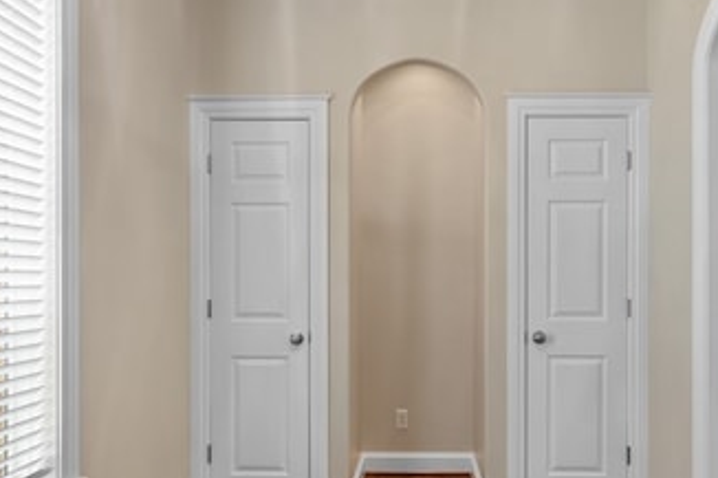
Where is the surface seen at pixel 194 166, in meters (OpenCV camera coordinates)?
(-0.84, -0.37, 3.76)

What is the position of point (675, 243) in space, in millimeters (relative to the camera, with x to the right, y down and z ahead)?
(1465, 23, 3183)

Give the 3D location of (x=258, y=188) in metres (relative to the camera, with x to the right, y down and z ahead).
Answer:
(-0.52, -0.26, 3.79)

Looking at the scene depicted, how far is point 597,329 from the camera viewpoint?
3.58 metres

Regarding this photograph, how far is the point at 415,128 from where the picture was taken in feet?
15.5

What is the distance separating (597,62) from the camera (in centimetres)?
368

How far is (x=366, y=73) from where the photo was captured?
12.4 feet

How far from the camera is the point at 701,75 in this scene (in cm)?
287

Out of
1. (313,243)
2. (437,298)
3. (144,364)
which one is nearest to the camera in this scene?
(144,364)

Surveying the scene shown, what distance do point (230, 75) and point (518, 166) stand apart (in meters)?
1.59

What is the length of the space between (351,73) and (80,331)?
6.49 feet

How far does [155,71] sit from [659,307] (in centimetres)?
263

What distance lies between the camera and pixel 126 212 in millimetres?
2971

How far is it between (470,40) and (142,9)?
1.61m

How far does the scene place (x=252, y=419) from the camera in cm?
372

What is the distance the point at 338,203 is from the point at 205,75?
37.8 inches

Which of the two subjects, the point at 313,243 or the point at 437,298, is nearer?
the point at 313,243

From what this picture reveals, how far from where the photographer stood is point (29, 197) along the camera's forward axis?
232 cm

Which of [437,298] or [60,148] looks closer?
[60,148]

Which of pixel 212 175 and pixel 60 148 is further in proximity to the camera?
pixel 212 175

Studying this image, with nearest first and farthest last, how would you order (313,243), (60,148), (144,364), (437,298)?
(60,148) → (144,364) → (313,243) → (437,298)

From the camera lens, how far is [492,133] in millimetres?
3703

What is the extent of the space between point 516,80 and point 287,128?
1225mm
